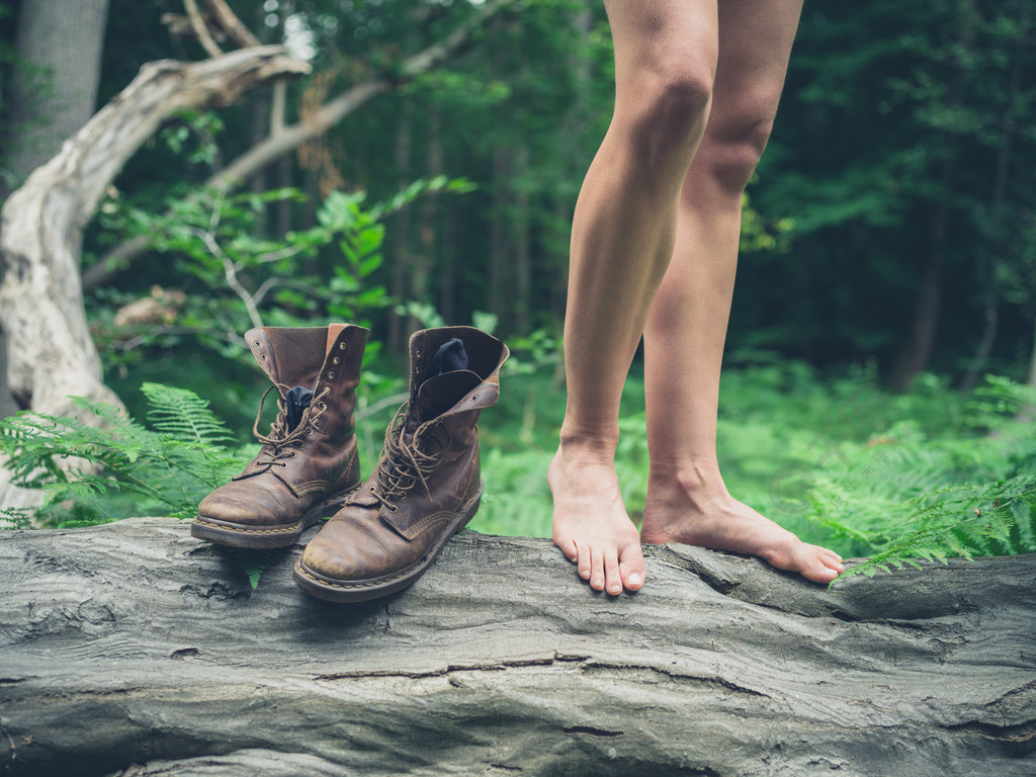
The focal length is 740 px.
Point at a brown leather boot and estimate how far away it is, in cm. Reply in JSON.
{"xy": [413, 473], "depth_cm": 75.4}
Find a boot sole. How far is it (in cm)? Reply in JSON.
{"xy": [386, 583], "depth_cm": 71.1}
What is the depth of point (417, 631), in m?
0.74
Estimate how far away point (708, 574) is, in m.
0.82
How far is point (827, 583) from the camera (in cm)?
81.2
